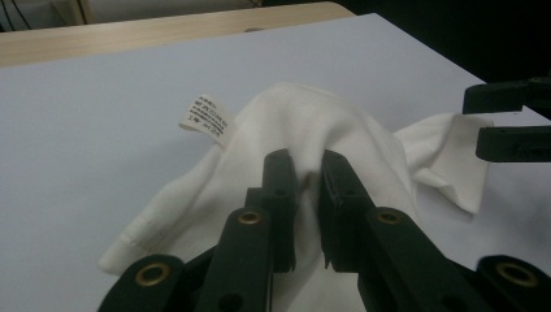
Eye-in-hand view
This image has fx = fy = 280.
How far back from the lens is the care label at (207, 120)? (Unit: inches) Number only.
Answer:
5.3
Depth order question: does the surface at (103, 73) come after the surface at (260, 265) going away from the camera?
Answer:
yes
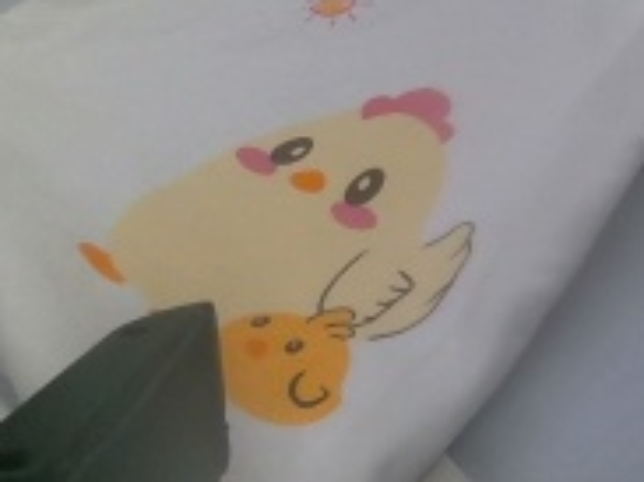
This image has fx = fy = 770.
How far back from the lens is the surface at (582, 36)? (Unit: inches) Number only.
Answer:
9.1
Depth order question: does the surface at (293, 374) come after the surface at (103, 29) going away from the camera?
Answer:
no
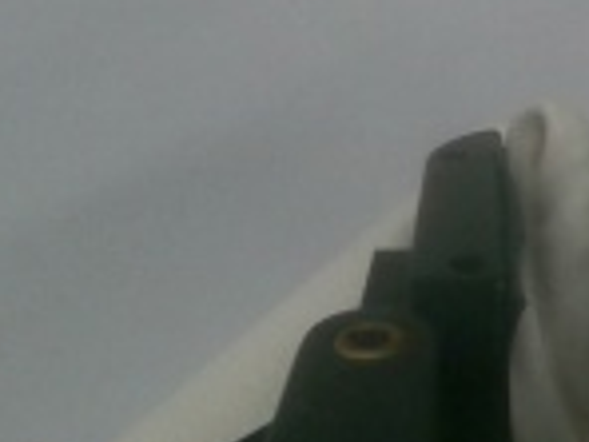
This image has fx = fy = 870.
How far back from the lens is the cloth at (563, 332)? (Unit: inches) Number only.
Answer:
3.7
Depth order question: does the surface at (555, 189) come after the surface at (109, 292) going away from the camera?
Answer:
no
